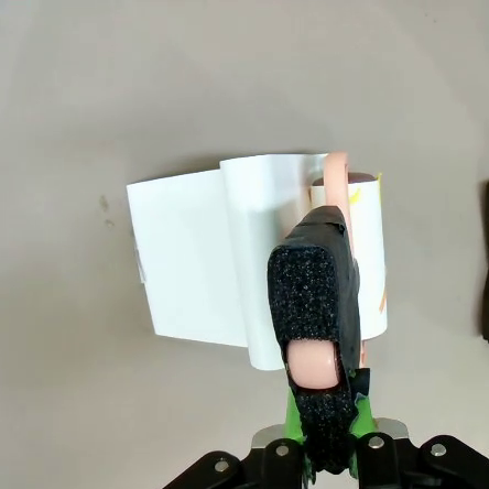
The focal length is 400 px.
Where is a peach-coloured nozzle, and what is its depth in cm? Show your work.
Position in the image: (311, 357)
Edges: (289, 367), (335, 361)
Size in the image = sqrt((335 - 289)**2 + (367 - 361)**2) = 46 px
Real size ~ 1.2 cm
Depth = focal length * real size / size in the image = 400 * 1.2 / 46 = 10.4 cm
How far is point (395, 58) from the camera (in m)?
0.28
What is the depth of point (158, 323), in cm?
25.7
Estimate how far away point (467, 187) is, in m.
0.33
